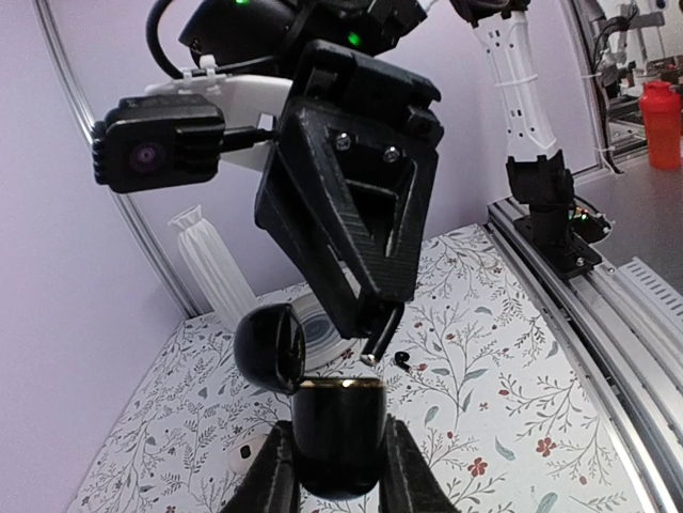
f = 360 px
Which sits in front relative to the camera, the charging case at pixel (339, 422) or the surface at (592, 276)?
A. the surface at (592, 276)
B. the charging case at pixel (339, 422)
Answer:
B. the charging case at pixel (339, 422)
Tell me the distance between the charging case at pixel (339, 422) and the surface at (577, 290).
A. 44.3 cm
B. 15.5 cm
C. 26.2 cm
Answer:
A. 44.3 cm
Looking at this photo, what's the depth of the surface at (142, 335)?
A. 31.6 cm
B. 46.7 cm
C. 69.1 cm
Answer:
C. 69.1 cm
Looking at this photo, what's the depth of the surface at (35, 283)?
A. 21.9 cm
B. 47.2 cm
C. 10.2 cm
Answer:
B. 47.2 cm
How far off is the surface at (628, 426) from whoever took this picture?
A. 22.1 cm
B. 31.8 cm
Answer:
A. 22.1 cm
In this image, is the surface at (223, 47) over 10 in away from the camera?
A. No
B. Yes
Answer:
A. No
